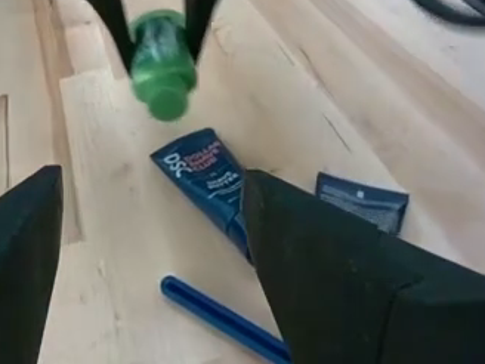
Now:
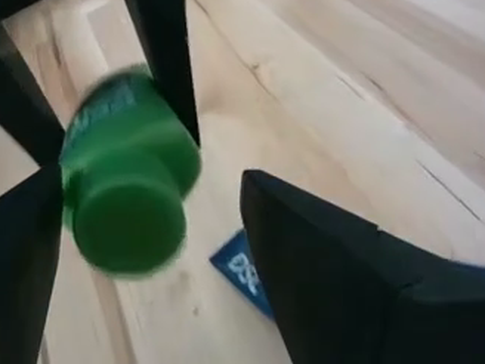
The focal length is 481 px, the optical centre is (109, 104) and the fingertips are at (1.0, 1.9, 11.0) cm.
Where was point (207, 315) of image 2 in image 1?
[141, 192]
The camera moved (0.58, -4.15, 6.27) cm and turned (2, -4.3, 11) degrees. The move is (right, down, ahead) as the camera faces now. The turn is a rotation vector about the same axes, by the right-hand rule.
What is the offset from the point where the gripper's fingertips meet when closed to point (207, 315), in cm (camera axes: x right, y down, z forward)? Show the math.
Match in image 1: (141, 192)
Lens distortion: small
Without the rotation = (141, 192) rotated by (-2, 4.3, -11) degrees = (196, 199)
Parallax in y = 199 − 315 = -116 px
Pixels from centre = 199 − 104 = 95 px
Depth = (focal length × move down − pixels from centre × move ahead) / parallax = (481 × (-4.15) − 95 × 6.27) / (-116) = (-1996.15 − 595.65) / (-116) = -2591.8 / (-116) = 22.3 cm
Right of the camera = (x − centre x) × depth / focal length = (207 − 109) × 22.3 / 481 = 4.5 cm
Down from the camera = (y − centre y) × depth / focal length = (315 − 104) × 22.3 / 481 = 9.8 cm
Offset = (right, down, depth) − fingertips = (4.5, 9.8, 22.3) − (1.0, 1.9, 11.0) = (3.5, 7.9, 11.3) cm
Between the fingers? no
